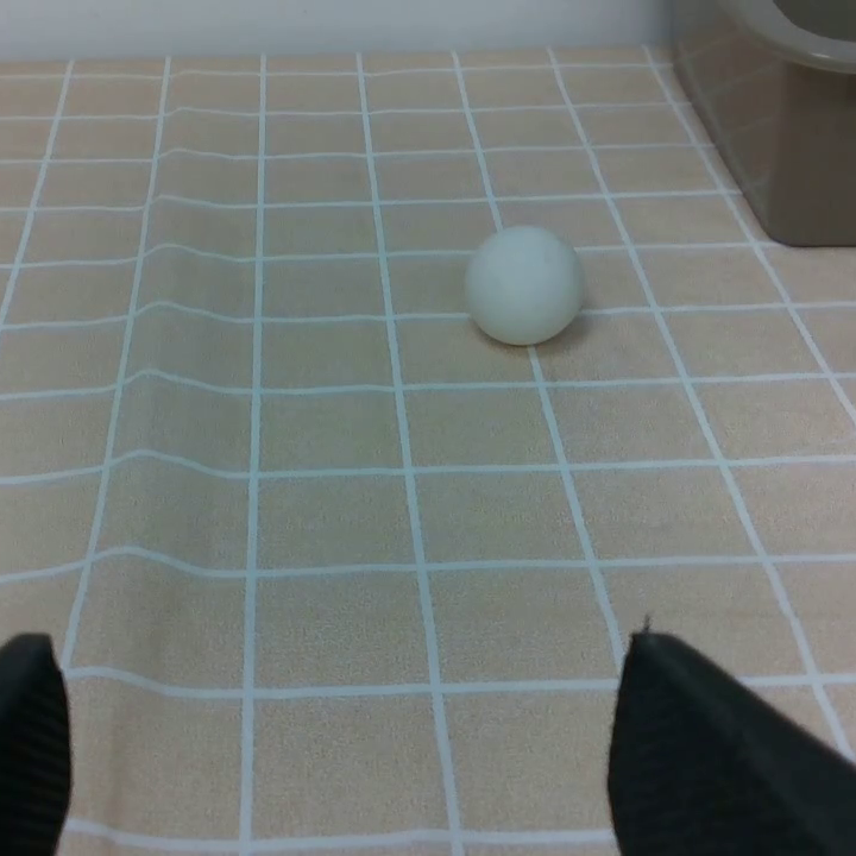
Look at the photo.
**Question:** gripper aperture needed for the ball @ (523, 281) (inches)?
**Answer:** 1.5 inches

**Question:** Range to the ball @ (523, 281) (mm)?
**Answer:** 348 millimetres

